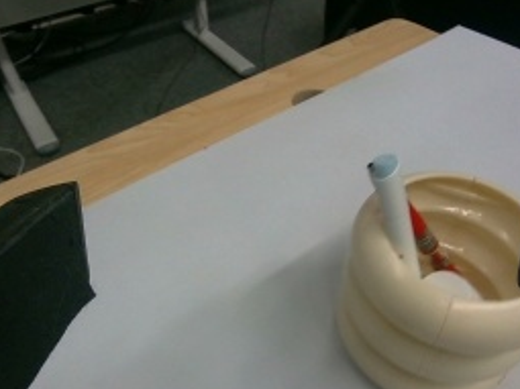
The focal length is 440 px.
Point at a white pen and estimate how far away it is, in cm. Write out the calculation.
Location: (386, 178)
Opposite edges: (381, 155), (405, 262)
Size in pixels = sqrt((405 - 381)**2 + (262 - 155)**2) = 110 px
Actual size ~ 5.2 cm
Depth = focal length * actual size / size in pixels = 440 * 5.2 / 110 = 20.8 cm
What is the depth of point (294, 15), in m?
2.055
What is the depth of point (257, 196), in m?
0.365
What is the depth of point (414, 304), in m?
0.192
